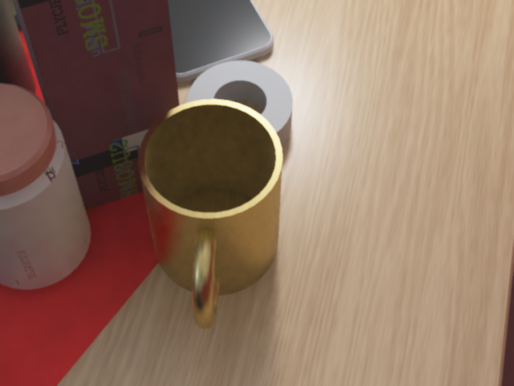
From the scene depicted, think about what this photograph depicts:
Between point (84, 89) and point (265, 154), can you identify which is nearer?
point (84, 89)

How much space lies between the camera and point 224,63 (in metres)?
0.55

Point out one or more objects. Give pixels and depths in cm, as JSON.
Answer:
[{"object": "mug", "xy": [210, 178], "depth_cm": 50.9}]

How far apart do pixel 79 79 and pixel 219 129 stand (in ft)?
0.27

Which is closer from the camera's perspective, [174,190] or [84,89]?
[84,89]

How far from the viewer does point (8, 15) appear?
0.50 m

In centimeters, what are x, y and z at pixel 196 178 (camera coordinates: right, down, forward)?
(-3.4, -0.8, 50.6)

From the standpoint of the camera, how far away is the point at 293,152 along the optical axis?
538 millimetres

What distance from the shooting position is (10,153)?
404 mm

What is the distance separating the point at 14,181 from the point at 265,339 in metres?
0.16

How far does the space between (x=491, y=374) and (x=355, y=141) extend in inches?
6.33

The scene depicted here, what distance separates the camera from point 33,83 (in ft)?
1.82

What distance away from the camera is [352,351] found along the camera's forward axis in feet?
1.54

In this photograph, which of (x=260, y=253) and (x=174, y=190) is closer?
(x=260, y=253)

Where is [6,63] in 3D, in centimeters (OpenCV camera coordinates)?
(-14.2, -7.3, 50.5)

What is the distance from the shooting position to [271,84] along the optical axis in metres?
0.54

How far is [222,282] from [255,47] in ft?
0.57

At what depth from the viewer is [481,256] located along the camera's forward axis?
0.50 m
